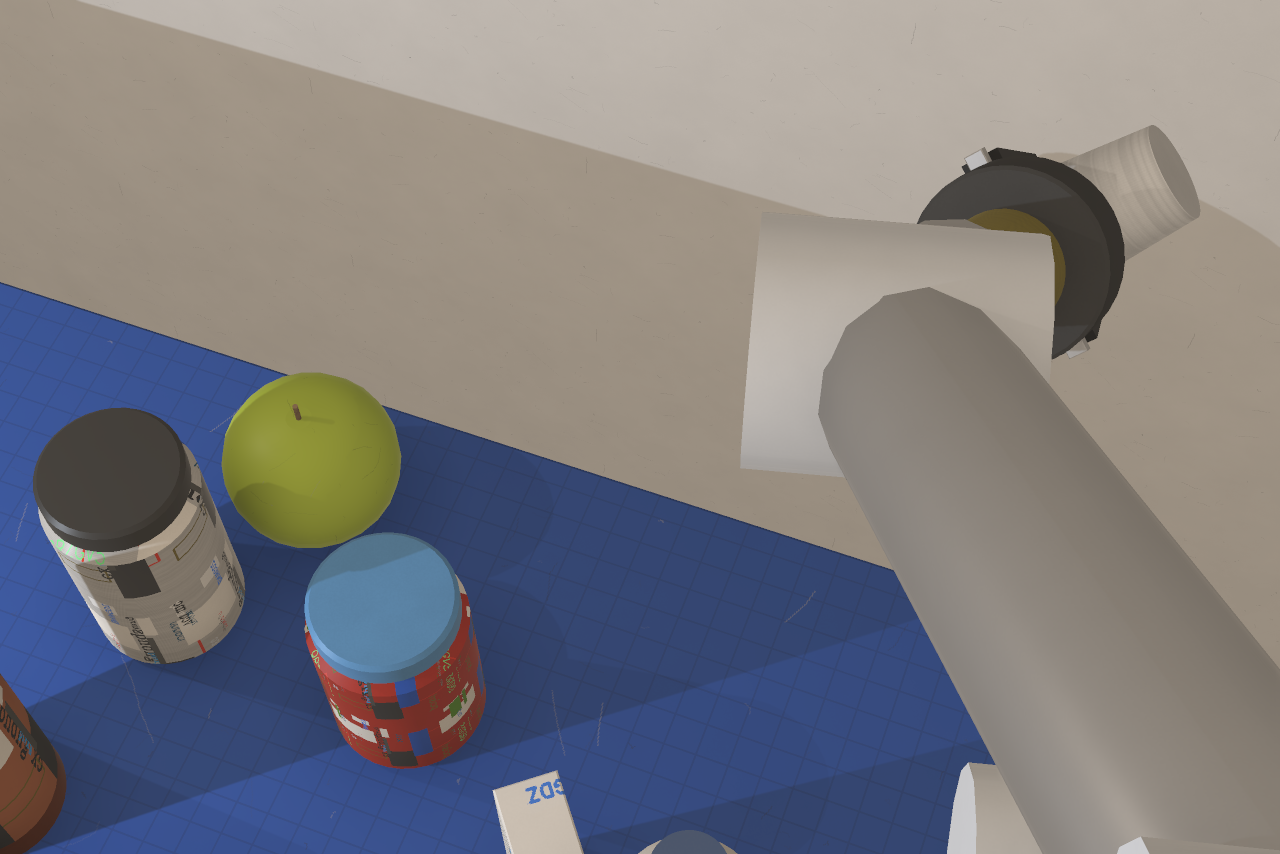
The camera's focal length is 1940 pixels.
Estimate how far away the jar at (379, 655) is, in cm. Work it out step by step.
Real span: about 6.6 cm
Opposite edges: (319, 676), (472, 625)
Apparent span = sqrt((472 - 319)^2 + (676 - 625)^2) = 161 px
Depth = focal length * real span / apparent span = 1940 * 6.6 / 161 = 79.5 cm
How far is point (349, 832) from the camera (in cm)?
85.9
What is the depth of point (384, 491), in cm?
89.9
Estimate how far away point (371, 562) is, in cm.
80.8
